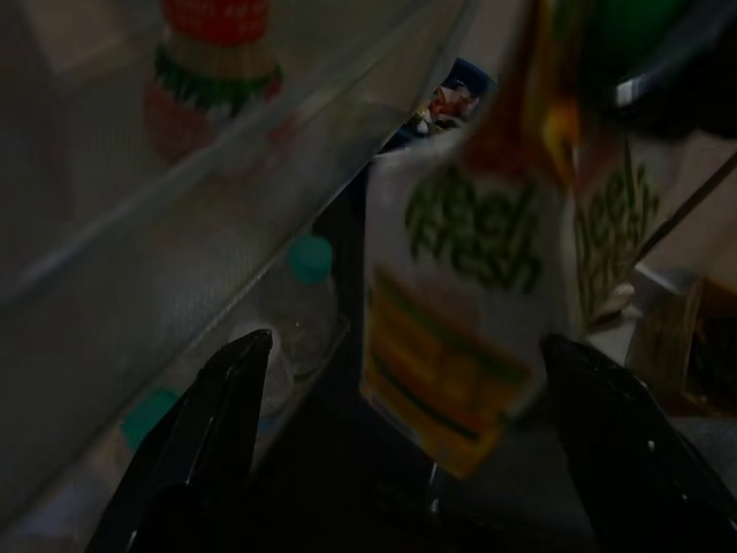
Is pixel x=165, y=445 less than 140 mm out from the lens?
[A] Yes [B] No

[A]

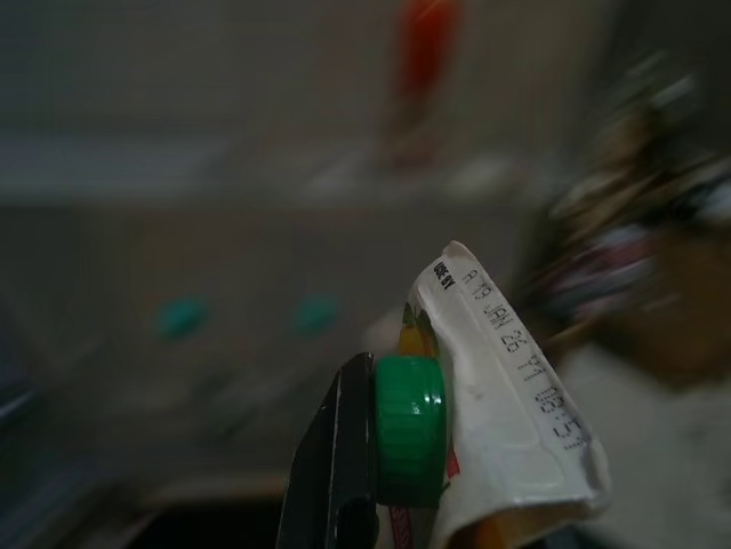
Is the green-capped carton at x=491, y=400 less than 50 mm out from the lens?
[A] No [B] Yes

[A]

